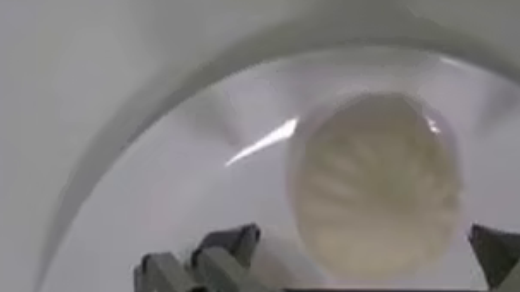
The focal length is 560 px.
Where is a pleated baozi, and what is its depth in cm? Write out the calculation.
Position in the image: (376, 186)
Edges: (287, 185), (460, 185)
Size in the image = 460 - 287 = 173 px
Actual size ≈ 8.4 cm
Distance = focal length * actual size / size in the image = 560 * 8.4 / 173 = 27.2 cm
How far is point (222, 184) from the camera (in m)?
0.26
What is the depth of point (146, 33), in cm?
27.1
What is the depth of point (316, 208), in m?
0.27
